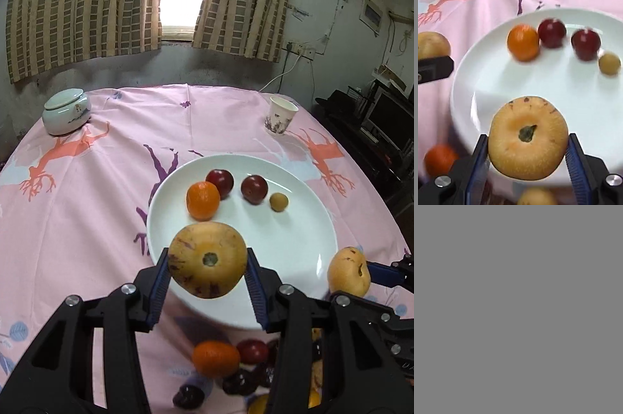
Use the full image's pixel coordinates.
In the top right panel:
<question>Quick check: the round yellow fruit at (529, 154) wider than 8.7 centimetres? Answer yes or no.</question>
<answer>No</answer>
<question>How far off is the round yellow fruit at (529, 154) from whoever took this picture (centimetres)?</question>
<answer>10.3</answer>
